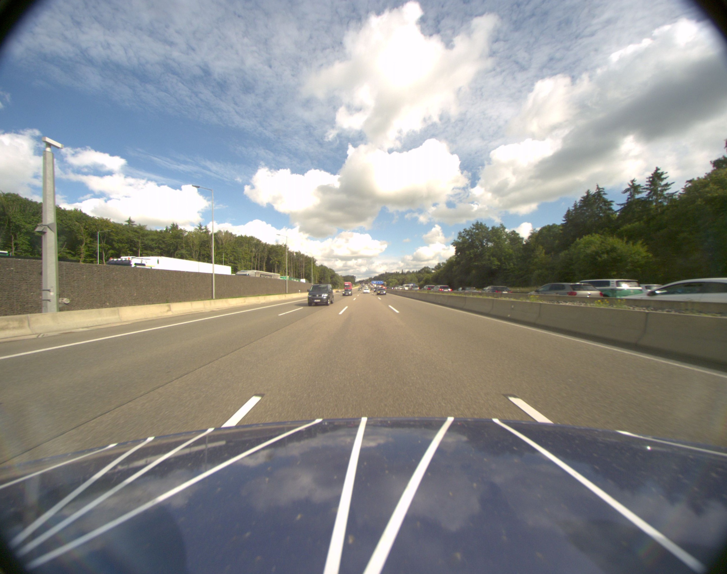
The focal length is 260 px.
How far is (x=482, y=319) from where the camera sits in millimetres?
11731

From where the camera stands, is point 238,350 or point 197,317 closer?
point 238,350

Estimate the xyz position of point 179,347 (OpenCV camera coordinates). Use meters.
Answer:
(-5.68, 1.76, 7.81)

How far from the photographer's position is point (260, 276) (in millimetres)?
47938

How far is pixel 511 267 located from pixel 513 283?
15.6 feet

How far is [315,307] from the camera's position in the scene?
22527mm

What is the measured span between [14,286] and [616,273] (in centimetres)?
5654

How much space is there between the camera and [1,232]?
78993mm

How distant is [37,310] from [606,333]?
2384cm

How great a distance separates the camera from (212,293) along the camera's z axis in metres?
27.7

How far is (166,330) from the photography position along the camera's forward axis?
37.3 feet

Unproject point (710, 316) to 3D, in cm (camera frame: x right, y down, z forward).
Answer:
(764, 58, 565)

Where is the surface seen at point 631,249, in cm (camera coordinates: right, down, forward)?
(3484, -523, 3340)

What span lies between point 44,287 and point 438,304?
24367mm

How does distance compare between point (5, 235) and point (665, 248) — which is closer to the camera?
point (665, 248)

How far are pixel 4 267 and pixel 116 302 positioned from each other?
5490mm

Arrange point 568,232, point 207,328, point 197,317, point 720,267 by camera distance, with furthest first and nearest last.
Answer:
point 568,232
point 720,267
point 197,317
point 207,328

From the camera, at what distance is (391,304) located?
22783 millimetres

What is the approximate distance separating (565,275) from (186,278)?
218ft

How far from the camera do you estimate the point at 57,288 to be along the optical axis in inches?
466

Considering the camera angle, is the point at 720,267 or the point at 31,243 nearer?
the point at 720,267

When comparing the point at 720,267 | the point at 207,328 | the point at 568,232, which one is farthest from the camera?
the point at 568,232

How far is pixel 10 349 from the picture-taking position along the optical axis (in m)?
8.24
